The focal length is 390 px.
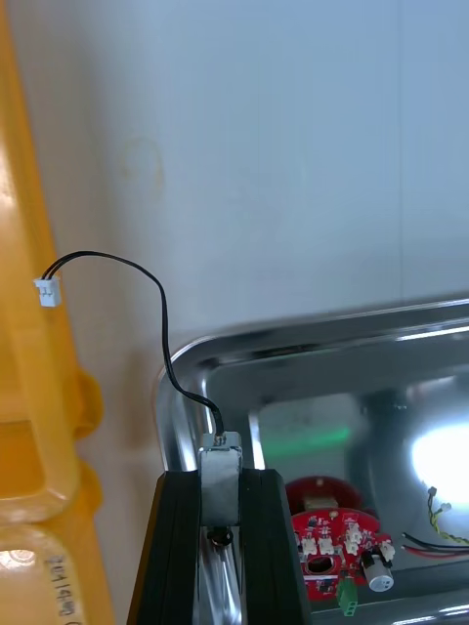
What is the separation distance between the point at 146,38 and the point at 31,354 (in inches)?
6.59

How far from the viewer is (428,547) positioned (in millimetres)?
269

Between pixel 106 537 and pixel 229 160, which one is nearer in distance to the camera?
pixel 229 160

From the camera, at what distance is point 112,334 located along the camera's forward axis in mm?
228

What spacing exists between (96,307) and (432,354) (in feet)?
0.678

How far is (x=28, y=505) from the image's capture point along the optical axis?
0.175 metres

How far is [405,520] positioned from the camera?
26.4 centimetres

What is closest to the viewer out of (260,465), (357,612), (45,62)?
(45,62)

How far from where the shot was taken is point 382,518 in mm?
263

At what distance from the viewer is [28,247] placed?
164 millimetres

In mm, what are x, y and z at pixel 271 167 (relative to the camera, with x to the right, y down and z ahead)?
(25, -75, 210)

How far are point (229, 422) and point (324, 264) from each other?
0.113 meters

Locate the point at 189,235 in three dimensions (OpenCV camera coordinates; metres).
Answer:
(-0.020, -0.038, 0.217)

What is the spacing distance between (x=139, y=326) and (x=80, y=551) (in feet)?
0.398

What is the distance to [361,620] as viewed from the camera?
10.83 inches

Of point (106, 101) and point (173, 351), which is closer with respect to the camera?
point (106, 101)

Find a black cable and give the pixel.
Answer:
(164,313)

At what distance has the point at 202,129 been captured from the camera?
205mm
